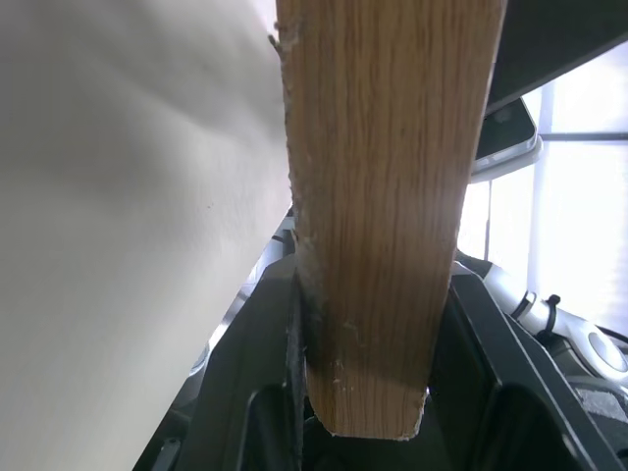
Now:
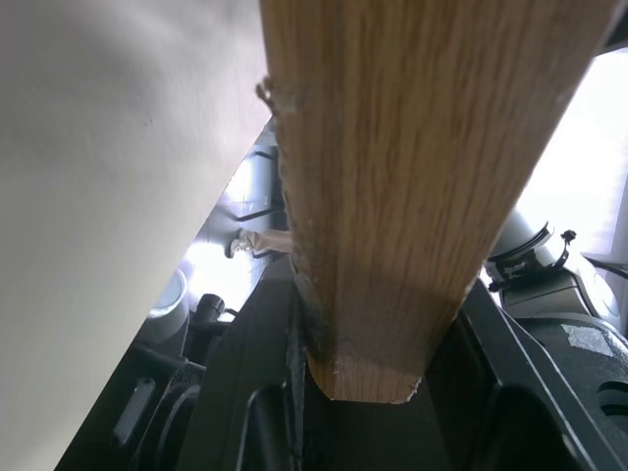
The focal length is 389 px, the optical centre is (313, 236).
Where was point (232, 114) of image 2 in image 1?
[272, 193]
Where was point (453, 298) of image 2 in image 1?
on the gripper
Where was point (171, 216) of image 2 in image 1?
[223, 271]
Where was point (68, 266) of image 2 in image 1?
[154, 300]
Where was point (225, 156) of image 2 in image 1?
[265, 226]
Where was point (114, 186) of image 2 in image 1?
[190, 242]
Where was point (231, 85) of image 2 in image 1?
[273, 171]
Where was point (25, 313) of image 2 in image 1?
[123, 333]
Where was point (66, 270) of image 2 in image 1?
[152, 303]
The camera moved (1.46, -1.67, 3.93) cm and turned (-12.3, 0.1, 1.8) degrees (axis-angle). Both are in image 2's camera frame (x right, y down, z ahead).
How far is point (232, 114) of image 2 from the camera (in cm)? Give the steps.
Match in image 1: (272, 193)
Lens distortion: small
Without the rotation = (272, 193) rotated by (12.3, -0.1, -1.8) degrees = (267, 106)
Shift in x = 267 - 232 = 35 px
Pixels from centre = 267 - 313 = -46 px
Depth = (focal length × move right - pixels from centre × move ahead) / shift = (389 × 1.46 - (-46) × 3.93) / 35 = (567.94 - (-180.78)) / 35 = 748.72 / 35 = 21.4 cm
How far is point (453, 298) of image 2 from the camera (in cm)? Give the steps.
Match in image 1: it moves with the camera, so can't triangulate
Estimated depth ≈ 6.5 cm
